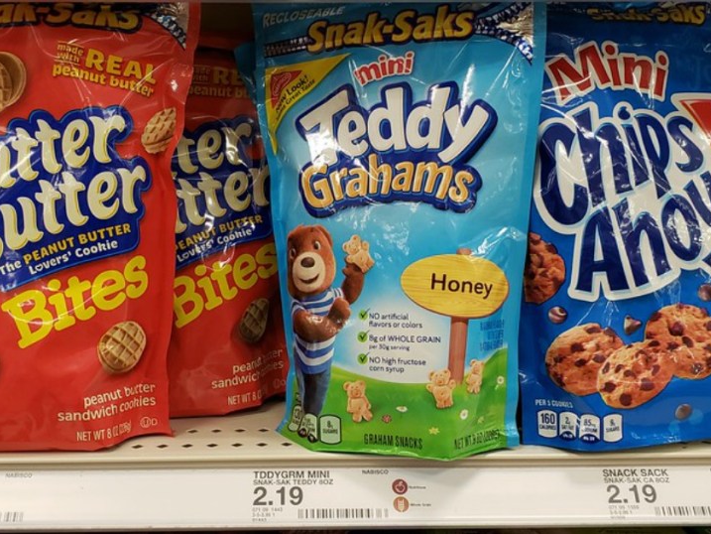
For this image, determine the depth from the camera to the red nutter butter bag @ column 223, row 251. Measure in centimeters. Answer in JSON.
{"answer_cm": 51.9}
